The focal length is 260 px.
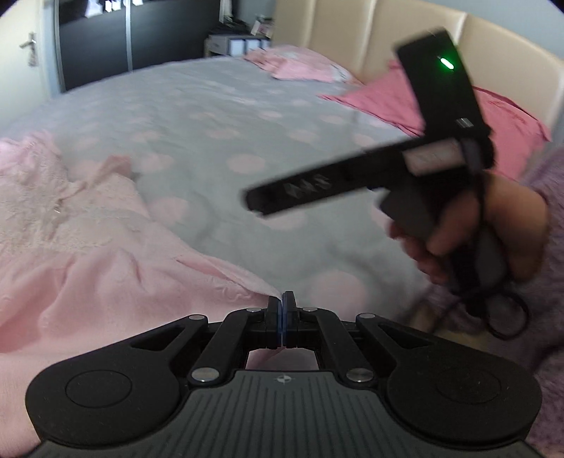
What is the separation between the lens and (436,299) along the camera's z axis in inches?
12.24

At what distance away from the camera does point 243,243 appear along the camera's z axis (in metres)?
0.343

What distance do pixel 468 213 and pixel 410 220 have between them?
42mm

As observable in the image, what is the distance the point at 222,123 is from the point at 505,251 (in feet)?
2.100

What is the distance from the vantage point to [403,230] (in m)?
0.172

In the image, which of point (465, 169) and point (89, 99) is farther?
point (89, 99)

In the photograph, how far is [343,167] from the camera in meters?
0.140

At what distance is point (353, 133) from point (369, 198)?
0.950ft

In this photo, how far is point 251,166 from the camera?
475mm

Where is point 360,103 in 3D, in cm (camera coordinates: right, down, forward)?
(26.8, -46.1, 81.5)

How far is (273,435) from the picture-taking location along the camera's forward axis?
4.1cm

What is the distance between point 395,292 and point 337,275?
0.081 meters

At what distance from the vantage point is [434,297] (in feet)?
1.029

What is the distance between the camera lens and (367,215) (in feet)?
1.355

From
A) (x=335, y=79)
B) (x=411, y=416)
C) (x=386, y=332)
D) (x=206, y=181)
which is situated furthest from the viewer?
(x=335, y=79)

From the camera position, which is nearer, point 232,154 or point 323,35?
point 232,154

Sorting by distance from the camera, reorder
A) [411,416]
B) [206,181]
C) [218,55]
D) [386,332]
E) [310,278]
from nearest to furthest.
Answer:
[411,416]
[386,332]
[310,278]
[206,181]
[218,55]

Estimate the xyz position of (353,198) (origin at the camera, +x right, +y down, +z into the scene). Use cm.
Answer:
(12.0, -6.4, 44.2)

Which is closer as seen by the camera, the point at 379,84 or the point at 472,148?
the point at 472,148

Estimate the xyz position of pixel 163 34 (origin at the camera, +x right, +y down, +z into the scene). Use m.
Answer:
(-1.111, -1.848, 1.700)

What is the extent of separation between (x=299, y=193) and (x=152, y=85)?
111.9cm

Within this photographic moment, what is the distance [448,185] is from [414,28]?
1172mm

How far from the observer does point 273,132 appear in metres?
0.592
